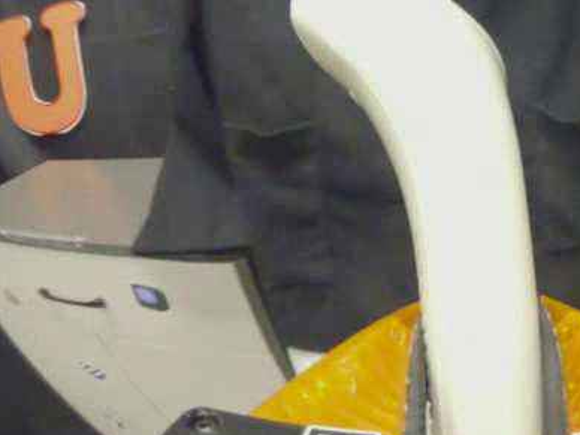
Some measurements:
Estimate how far from the lens the spot at pixel (284,106) is.
(1) 0.576 m
(2) 0.375 m
2
what depth is the black jacket at (567,11) at
(1) 0.148 m
(2) 0.298 m
2
Along the camera's viewing axis, how much farther is the spot at pixel (160,371) than the spot at pixel (277,93)?
(1) 0.221 m
(2) 0.459 m
1
Depth to the grey cabinet at (117,284), please.
(1) 0.356 m
(2) 0.524 m
(3) 0.769 m
2
The spot at pixel (328,148) — depth?
(1) 1.414 m
(2) 0.377 m
(3) 0.730 m
(4) 2.738 m
2
What's the depth of the spot at pixel (277,204) in this frame?
(1) 0.407 m
(2) 0.291 m
1
How distant is the black jacket at (567,11) from the grey cabinet at (117,284)?
(1) 0.551 m
(2) 0.372 m
1
